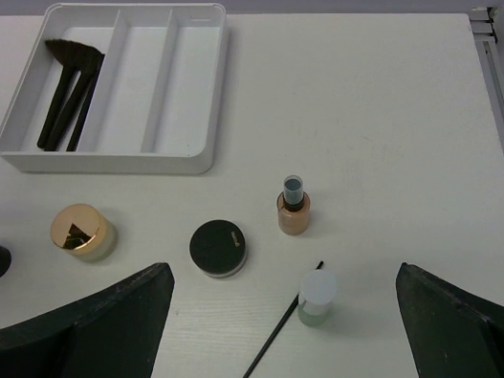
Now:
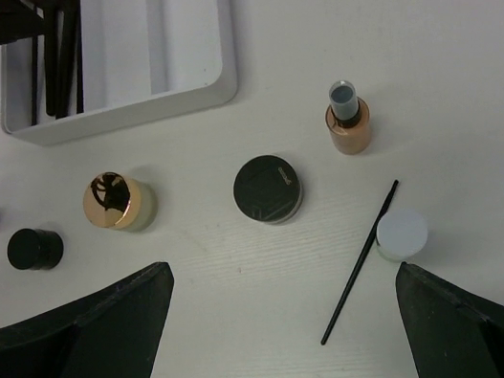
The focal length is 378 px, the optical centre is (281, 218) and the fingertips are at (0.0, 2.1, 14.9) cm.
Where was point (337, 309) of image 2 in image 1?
[255, 360]
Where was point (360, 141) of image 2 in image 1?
[299, 224]
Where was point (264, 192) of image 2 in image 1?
[215, 249]
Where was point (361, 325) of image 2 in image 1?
[273, 377]
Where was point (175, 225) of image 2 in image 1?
[128, 263]
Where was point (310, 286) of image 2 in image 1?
[236, 336]
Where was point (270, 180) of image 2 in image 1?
[222, 240]
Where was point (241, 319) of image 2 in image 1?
[168, 357]
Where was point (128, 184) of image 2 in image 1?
[100, 217]
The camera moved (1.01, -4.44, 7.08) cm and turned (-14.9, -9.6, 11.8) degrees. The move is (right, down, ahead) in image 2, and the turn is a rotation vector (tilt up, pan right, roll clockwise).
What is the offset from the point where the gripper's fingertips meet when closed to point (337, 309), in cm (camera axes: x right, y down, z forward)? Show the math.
In image 1: (255, 360)
Lens distortion: small
Corrected for the turn = (255, 360) rotated by (14.9, 9.6, -11.8) degrees = (336, 253)
Disparity in y = 253 − 309 = -56 px
Pixels from centre = 253 − 218 = 35 px
Depth = (focal length × move down − pixels from centre × move ahead) ÷ disparity = (378 × (-4.44) − 35 × 7.08) ÷ (-56) = (-1678.32 − 247.8) ÷ (-56) = -1926.12 ÷ (-56) = 34.4 cm
Right of the camera = (x − centre x) × depth ÷ focal length = (337 − 281) × 34.4 ÷ 378 = 5.1 cm
Down from the camera = (y − centre y) × depth ÷ focal length = (309 − 218) × 34.4 ÷ 378 = 8.3 cm
From the fingertips = (right, down, depth) − fingertips = (5.1, 8.3, 34.4) − (0.0, 2.1, 14.9) = (5.1, 6.2, 19.5) cm
Would the fingertips close on that exact spot? no
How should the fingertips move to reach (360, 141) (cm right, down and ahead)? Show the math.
In image 1: (299, 224)
Lens distortion: small
Corrected for the turn = (299, 224) rotated by (14.9, 9.6, -11.8) degrees = (356, 112)
Disparity in y = 112 − 141 = -29 px
Pixels from centre = 112 − 218 = -106 px
Depth = (focal length × move down − pixels from centre × move ahead) ÷ disparity = (378 × (-4.44) − (-106) × 7.08) ÷ (-29) = (-1678.32 − (-750.48)) ÷ (-29) = -927.84 ÷ (-29) = 32.0 cm
Right of the camera = (x − centre x) × depth ÷ focal length = (360 − 281) × 32.0 ÷ 378 = 6.7 cm
Down from the camera = (y − centre y) × depth ÷ focal length = (141 − 218) × 32.0 ÷ 378 = -6.5 cm
From the fingertips = (right, down, depth) − fingertips = (6.7, -6.5, 32.0) − (0.0, 2.1, 14.9) = (6.7, -8.6, 17.1) cm
Would the fingertips close on that exact spot? no
